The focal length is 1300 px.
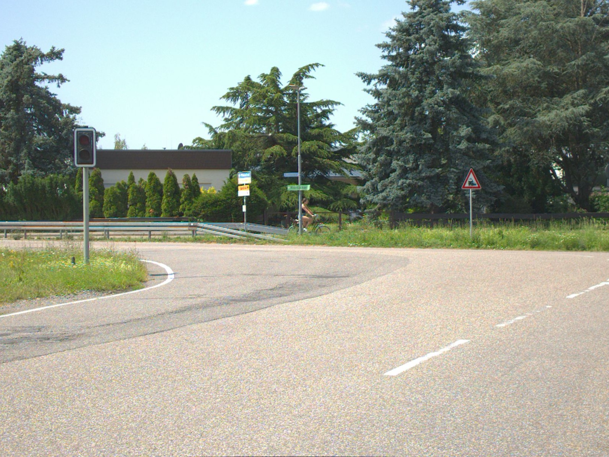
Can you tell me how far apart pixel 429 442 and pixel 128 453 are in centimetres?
198

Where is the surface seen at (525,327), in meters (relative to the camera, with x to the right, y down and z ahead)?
(2.62, 1.17, 15.46)

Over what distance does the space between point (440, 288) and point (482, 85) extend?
5166 cm

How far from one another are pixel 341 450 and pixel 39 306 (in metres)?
11.4

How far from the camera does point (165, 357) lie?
12.2 m

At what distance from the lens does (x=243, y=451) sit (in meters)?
7.83

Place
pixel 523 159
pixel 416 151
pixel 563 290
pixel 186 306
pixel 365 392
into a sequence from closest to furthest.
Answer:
pixel 365 392, pixel 186 306, pixel 563 290, pixel 416 151, pixel 523 159

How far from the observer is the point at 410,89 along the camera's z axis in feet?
211

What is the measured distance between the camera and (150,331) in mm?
14586

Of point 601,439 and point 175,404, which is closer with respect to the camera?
point 601,439

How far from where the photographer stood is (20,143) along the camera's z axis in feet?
223

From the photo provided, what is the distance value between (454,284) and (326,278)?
2837 mm

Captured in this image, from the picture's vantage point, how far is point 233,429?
8.58 metres

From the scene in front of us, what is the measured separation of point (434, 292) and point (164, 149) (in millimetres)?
53600

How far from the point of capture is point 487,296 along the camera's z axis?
19.4 meters

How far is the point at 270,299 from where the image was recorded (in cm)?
1903

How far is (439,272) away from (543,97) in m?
46.5

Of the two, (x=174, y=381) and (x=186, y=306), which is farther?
(x=186, y=306)

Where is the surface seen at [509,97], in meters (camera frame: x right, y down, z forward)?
(11.33, -7.15, 72.08)

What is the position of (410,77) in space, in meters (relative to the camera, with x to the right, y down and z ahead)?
(5.41, -7.64, 66.30)

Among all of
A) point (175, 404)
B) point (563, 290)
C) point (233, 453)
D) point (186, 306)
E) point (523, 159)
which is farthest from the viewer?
point (523, 159)

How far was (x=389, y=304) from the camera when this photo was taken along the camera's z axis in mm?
18280

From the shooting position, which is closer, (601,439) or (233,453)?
(233,453)
